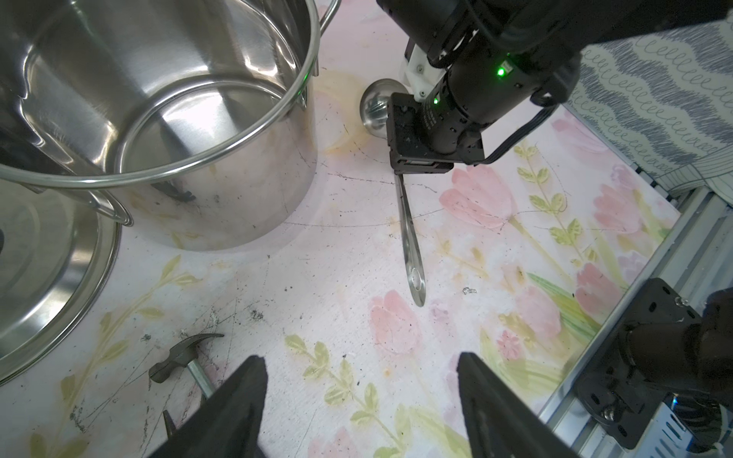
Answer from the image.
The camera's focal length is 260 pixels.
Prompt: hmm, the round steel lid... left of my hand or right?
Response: left

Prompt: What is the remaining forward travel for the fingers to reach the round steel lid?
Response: 176 mm

